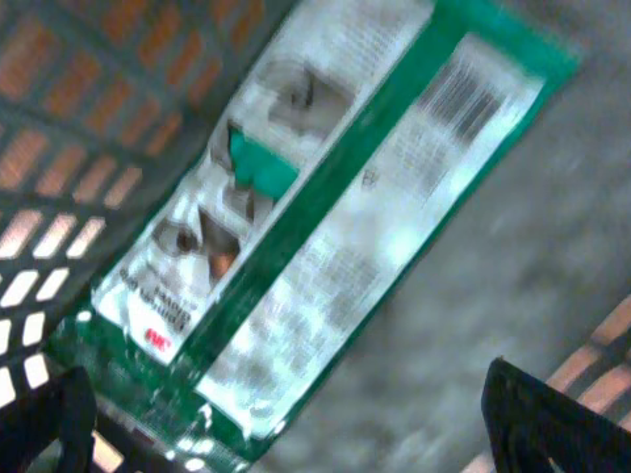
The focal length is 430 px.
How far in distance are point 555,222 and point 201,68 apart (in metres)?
0.19

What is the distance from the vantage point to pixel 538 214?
22.4 centimetres

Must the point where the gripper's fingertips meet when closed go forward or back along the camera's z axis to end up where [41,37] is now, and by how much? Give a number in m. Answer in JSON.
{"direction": "forward", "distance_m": 0.039}

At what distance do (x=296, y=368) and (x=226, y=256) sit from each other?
2.85 inches

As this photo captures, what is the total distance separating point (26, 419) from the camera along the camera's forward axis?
7.1 cm

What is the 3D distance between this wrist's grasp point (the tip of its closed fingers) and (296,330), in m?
0.14

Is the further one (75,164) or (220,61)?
(220,61)

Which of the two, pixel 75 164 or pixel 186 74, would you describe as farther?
pixel 186 74

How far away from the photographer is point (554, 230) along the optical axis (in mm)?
223

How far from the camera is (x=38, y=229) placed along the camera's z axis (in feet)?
0.61

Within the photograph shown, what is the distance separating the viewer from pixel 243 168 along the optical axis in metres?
0.23

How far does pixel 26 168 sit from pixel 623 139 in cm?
27.4

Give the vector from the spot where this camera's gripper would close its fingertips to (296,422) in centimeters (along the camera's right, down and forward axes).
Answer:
(-0.5, 7.0, 14.2)

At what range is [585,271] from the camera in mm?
222

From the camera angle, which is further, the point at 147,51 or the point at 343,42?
the point at 343,42

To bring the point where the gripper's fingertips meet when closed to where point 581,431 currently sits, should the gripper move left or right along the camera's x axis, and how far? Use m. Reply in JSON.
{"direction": "right", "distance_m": 0.047}

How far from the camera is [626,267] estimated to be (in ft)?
0.72

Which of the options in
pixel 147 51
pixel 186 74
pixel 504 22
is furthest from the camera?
pixel 504 22

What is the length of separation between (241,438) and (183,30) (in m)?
0.21

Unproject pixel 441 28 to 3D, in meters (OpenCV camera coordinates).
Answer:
(0.064, -0.107, 0.222)

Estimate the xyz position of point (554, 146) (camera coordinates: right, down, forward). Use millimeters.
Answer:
(121, -46, 222)

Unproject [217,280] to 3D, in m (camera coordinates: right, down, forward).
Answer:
(-0.055, 0.024, 0.235)

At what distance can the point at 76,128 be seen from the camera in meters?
0.17

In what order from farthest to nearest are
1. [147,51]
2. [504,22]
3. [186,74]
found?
1. [504,22]
2. [186,74]
3. [147,51]

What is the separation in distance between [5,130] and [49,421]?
11.5 centimetres

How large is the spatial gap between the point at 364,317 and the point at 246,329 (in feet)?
0.21

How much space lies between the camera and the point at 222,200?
0.23m
